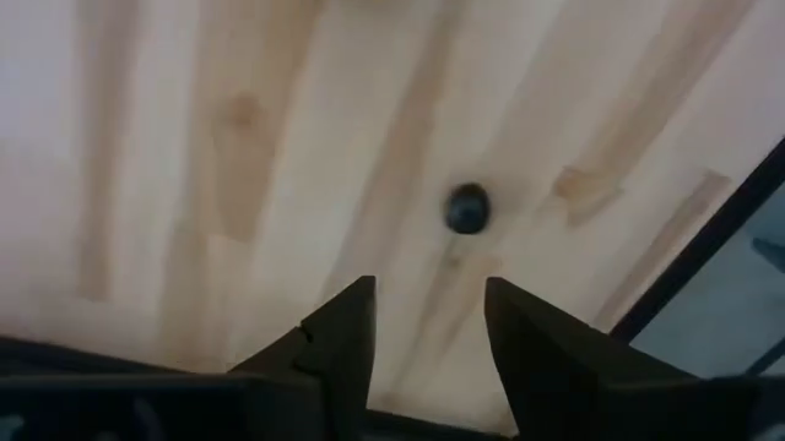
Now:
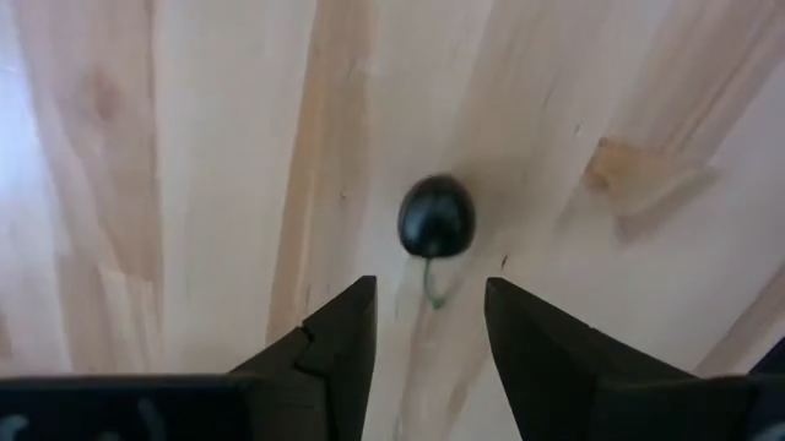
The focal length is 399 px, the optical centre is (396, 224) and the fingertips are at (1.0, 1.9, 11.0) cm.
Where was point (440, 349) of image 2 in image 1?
[449, 296]
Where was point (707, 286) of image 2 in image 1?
[610, 258]
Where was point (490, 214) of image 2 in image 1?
[497, 208]
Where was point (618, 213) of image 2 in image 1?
[569, 211]
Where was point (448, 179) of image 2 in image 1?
[477, 187]
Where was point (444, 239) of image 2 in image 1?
[471, 223]
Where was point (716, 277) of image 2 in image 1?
[616, 253]
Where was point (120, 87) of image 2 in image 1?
[262, 107]
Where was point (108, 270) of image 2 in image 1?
[214, 235]
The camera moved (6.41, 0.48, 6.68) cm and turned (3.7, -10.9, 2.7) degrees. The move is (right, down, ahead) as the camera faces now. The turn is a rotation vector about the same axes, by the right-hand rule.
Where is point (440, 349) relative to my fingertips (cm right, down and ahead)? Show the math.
Same point in image 1: (449, 296)
Lens distortion: small
Corrected for the turn = (449, 296) rotated by (-3.7, 10.9, -2.7) degrees = (535, 322)
Shift in x = 535 - 440 = 95 px
Pixels from centre = 535 - 396 = 139 px
Depth = (focal length × move right - pixels from centre × move ahead) / shift = (399 × 6.41 - 139 × 6.68) / 95 = (2557.59 - 928.52) / 95 = 1629.07 / 95 = 17.1 cm
Right of the camera = (x - centre x) × depth / focal length = (440 - 396) × 17.1 / 399 = 1.9 cm
Down from the camera = (y - centre y) × depth / focal length = (349 - 224) × 17.1 / 399 = 5.4 cm
Offset = (right, down, depth) - fingertips = (1.9, 5.4, 17.1) - (1.0, 1.9, 11.0) = (0.9, 3.5, 6.1) cm
If I closed now, would that point be between the fingertips? no
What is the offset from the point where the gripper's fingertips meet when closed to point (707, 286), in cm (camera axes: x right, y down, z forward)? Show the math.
Same point in image 1: (610, 258)
Lens distortion: small, but the parallax is too slight for a reliable depth
Estimated depth ≈ 16.1 cm
Right of the camera ≈ 12.7 cm
Down from the camera ≈ 2.5 cm
Offset = (right, down, depth) - fingertips = (12.7, 2.5, 16.1) - (1.0, 1.9, 11.0) = (11.7, 0.6, 5.1) cm
If I closed now, would that point be between the fingertips? no
